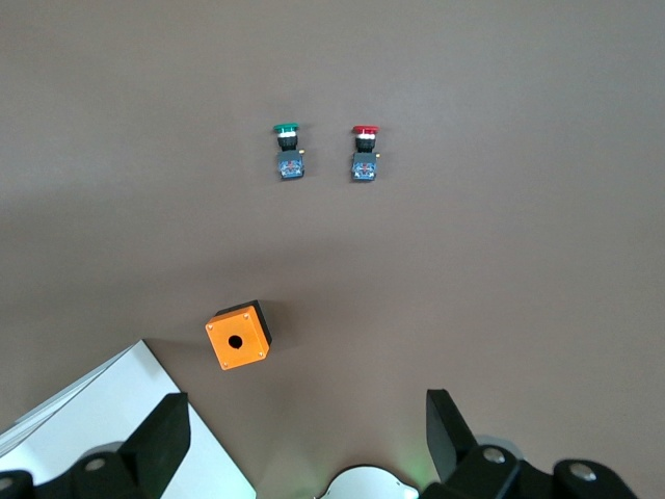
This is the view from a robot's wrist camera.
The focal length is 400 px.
- how far away is the orange box seen at 239,336 from the green button seen at 288,152
- Approx. 283 millimetres
- How much distance separates the camera from the orange box seen at 239,336?
- Approx. 605 millimetres
- For this image, determine the depth of the green button seen at 288,152.
- Approx. 586 millimetres
